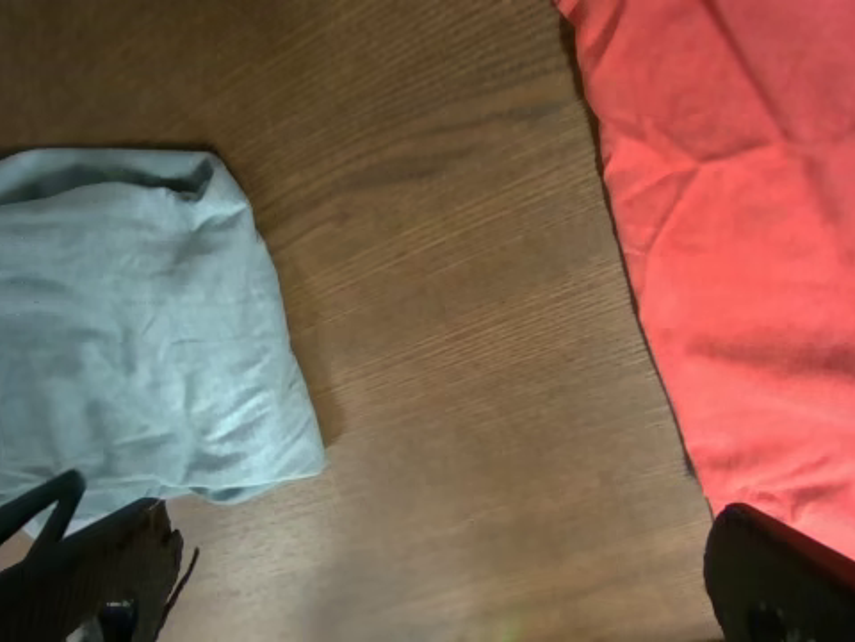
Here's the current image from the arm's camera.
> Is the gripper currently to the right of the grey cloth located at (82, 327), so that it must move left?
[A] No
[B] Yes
B
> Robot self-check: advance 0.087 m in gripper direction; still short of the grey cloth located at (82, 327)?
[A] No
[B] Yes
B
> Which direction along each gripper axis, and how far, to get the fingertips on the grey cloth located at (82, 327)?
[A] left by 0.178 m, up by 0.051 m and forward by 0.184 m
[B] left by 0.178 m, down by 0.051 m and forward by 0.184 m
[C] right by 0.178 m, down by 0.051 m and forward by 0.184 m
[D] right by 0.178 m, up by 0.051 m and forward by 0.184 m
B
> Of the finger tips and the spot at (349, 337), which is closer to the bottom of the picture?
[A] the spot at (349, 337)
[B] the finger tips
B
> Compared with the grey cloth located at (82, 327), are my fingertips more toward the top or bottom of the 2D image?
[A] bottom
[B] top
A
